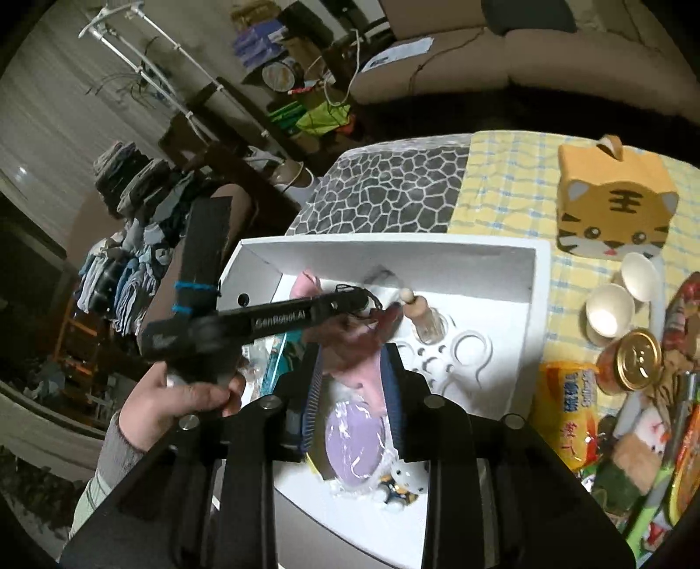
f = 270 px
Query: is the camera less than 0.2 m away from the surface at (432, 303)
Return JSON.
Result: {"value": false}
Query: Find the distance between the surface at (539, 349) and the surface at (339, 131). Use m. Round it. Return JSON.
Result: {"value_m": 1.35}
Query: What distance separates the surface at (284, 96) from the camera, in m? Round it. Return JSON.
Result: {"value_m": 1.42}
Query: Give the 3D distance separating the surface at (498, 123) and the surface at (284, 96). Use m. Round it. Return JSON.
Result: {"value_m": 1.36}
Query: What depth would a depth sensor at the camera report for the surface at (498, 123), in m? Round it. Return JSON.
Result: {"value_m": 0.68}
